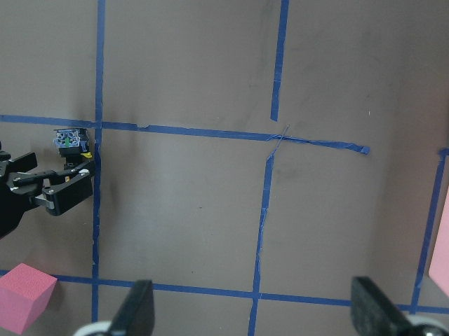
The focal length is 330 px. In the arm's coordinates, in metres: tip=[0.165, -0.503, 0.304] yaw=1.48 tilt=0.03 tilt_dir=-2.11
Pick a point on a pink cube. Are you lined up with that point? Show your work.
Pink cube: pixel (27, 287)
Going straight down, the gripper lands at: (241, 189)
Error right in the image ≈ -0.302 m
Error up in the image ≈ -0.126 m
Image right, in the arm's axes = (cos(yaw), sin(yaw)) = (cos(1.48), sin(1.48)) = (0.091, 0.996)
Image up, in the arm's axes = (-sin(yaw), cos(yaw)) = (-0.996, 0.091)
Move = error right × image right + error up × image up = -0.302 × (0.091, 0.996) + (-0.126) × (-0.996, 0.091) = (0.098, -0.312) m
Goal = tip + move = (0.165, -0.503) + (0.098, -0.312) = (0.263, -0.815) m
Distance to move = √(0.098² + (-0.312)²) = 0.327 m
Lined up (within 0.02 m)? 0.327 ≥ 0.02, so no
